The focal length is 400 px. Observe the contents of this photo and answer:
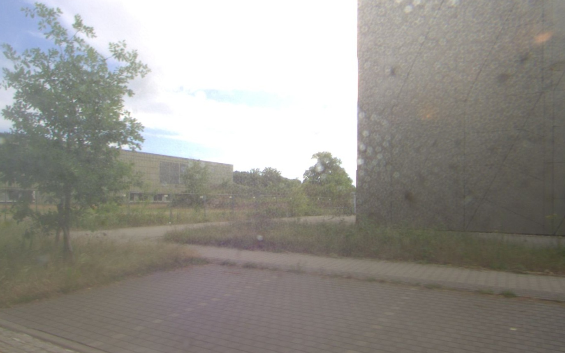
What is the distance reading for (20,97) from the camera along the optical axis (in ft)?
27.8

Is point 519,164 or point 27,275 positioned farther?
point 519,164

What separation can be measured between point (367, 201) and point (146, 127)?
37.8ft

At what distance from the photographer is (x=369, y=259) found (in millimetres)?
10126

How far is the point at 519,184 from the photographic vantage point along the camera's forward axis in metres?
15.5

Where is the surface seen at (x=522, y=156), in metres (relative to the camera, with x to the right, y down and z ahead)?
(8.61, -0.66, 15.50)

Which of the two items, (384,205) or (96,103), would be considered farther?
(384,205)

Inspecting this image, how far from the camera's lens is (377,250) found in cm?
1012

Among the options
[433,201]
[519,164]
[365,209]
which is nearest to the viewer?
[519,164]

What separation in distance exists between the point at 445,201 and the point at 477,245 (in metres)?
7.17

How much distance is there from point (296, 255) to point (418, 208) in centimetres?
835

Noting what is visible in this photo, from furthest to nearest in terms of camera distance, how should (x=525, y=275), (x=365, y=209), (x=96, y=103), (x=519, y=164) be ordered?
(x=365, y=209), (x=519, y=164), (x=96, y=103), (x=525, y=275)

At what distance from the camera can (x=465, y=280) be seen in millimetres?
7828

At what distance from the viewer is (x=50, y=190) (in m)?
7.56

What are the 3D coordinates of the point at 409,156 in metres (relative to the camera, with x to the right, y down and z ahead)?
(5.21, -0.75, 17.33)

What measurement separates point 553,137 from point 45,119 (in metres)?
16.0

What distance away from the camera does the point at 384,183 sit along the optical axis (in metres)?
17.7

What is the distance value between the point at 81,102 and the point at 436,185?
13.4 metres

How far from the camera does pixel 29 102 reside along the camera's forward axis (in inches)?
321

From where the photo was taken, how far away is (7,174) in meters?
7.75

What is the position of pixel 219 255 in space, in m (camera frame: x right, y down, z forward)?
(-1.68, 2.01, 10.50)

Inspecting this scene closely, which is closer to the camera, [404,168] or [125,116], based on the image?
[125,116]

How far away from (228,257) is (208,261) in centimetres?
78
